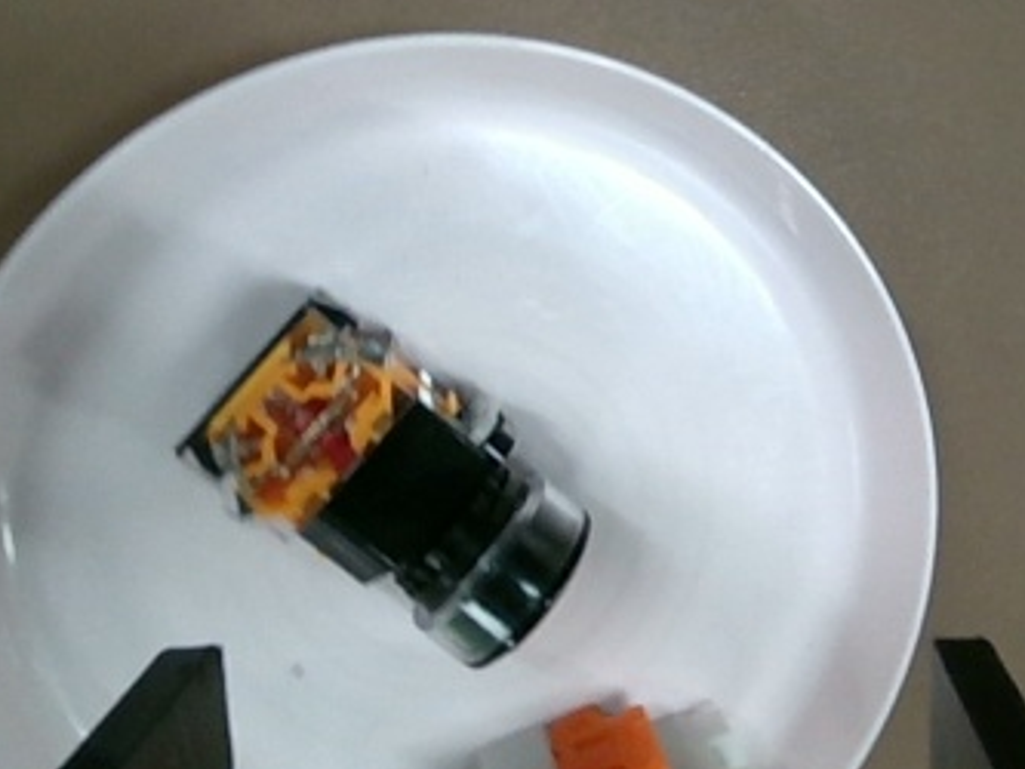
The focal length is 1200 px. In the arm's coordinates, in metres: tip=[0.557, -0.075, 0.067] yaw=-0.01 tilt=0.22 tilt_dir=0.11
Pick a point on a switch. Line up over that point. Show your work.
Switch: at (386, 478)
Where the gripper would land: (539, 559)
Gap right in the picture ≈ -0.025 m
Gap up in the picture ≈ 0.015 m
Picture right, in the arm's axes = (cos(yaw), sin(yaw)) = (cos(-0.01), sin(-0.01)) = (1.000, -0.010)
Picture up, in the arm's axes = (-sin(yaw), cos(yaw)) = (0.010, 1.000)
Move = gap right × picture right + gap up × picture up = -0.025 × (1.000, -0.010) + 0.015 × (0.010, 1.000) = (-0.025, 0.015) m
Goal = tip + move = (0.557, -0.075) + (-0.025, 0.015) = (0.532, -0.060) m
Distance to move = √((-0.025)² + 0.015²) = 0.029 m
Lined up before moving (within 0.02 m)? 0.029 ≥ 0.02, so no
